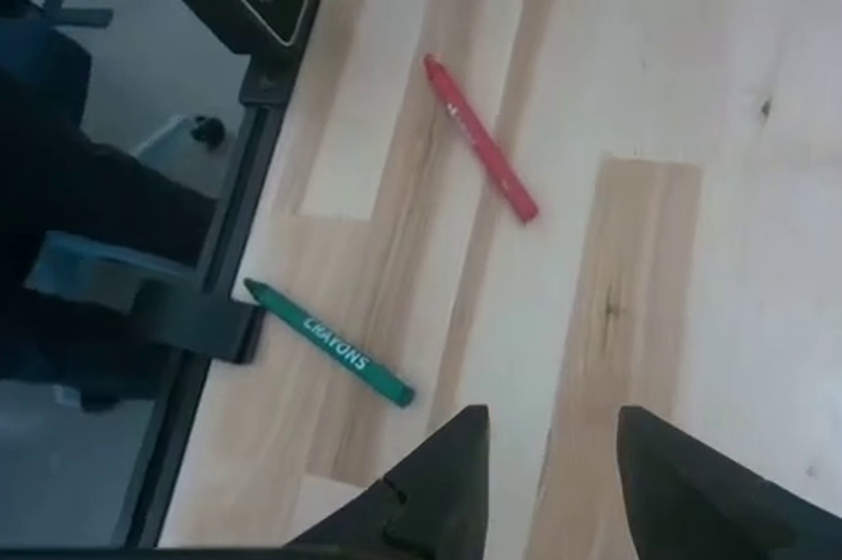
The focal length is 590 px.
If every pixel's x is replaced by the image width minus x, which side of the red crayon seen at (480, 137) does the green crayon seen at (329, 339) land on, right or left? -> right
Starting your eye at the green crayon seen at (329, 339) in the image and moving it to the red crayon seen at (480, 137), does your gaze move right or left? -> right
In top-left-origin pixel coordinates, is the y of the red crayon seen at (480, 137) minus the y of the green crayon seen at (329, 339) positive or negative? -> negative
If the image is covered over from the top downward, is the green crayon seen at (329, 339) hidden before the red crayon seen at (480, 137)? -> no
